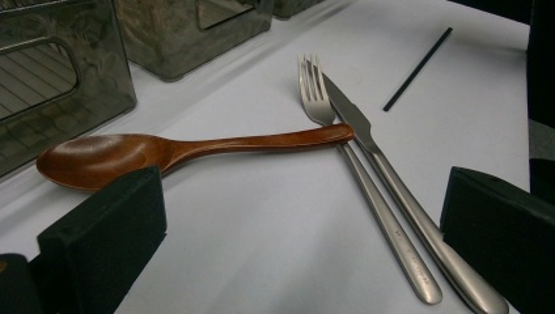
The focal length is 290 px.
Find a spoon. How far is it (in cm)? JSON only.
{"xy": [81, 164], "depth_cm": 14.9}
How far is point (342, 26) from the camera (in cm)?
34.5
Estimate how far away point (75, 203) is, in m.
0.149
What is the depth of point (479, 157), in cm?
21.9
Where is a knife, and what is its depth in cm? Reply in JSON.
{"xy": [478, 293], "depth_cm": 14.0}
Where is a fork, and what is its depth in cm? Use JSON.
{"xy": [317, 104], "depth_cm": 22.8}
